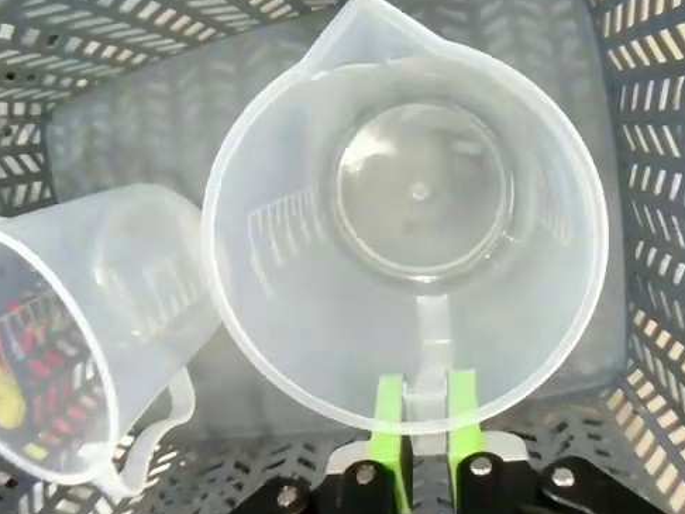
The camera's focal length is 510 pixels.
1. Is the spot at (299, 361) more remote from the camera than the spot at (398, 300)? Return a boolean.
false
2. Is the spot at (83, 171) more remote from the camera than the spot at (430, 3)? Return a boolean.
true
